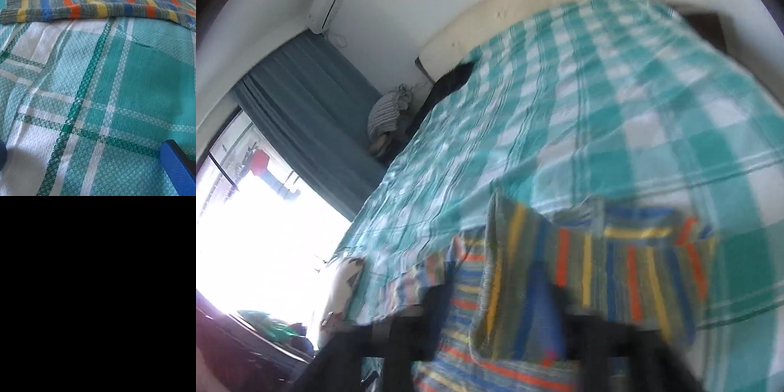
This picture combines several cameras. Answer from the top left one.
Q1. Determine whether the teal plaid bedspread at (55, 99) or pixel (111, 46) is closer to the camera.
A. pixel (111, 46) B. the teal plaid bedspread at (55, 99)
A1. B.

Q2. Is pixel (110, 118) in excess of 3 inches from the lens?
A. No B. Yes
A2. B.

Q3. Identify the one closer to the camera: pixel (94, 125) or pixel (133, 51).
A. pixel (133, 51) B. pixel (94, 125)
A3. B.

Q4. Pixel (125, 171) is how far from the camera?
A. 15 inches B. 8 inches C. 4 inches
A4. C.

Q5. From the camera's point of view, which is nearer: pixel (115, 5) or pixel (50, 47)?
A. pixel (115, 5) B. pixel (50, 47)
A5. B.

